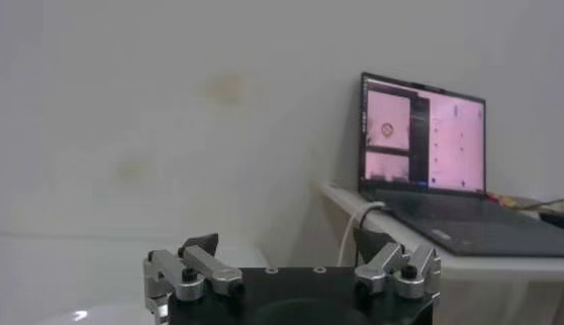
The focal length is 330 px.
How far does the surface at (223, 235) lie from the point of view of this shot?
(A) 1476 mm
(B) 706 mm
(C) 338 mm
B
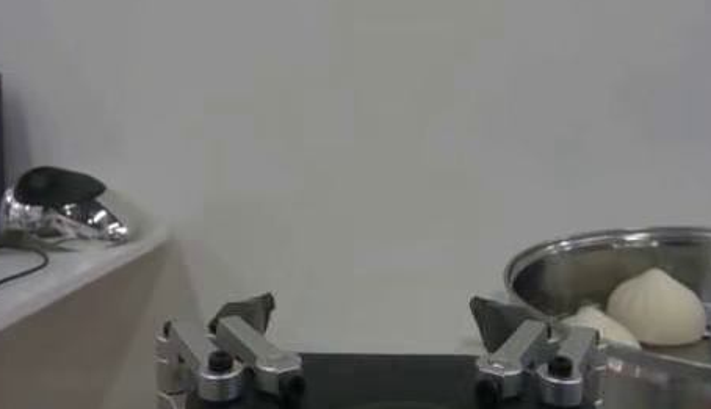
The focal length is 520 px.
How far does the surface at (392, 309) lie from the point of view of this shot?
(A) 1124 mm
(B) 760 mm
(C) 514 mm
B
